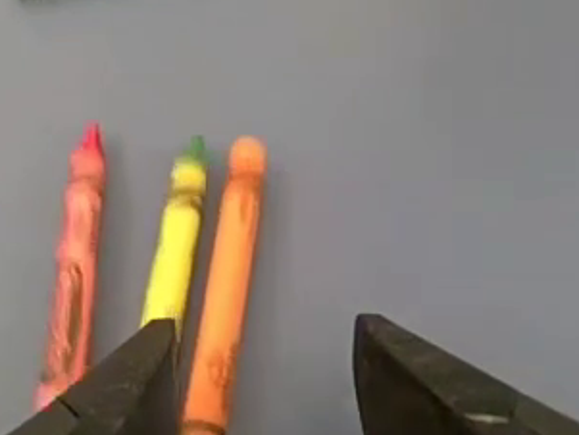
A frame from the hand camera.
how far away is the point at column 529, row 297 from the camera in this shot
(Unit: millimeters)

138 millimeters

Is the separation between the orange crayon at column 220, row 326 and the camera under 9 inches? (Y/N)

Y

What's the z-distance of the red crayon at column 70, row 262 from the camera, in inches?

5.2 inches

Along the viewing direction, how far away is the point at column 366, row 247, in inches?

5.7 inches

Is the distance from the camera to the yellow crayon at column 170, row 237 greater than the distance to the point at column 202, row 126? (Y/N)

N

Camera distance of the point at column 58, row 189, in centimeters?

15.3 centimeters

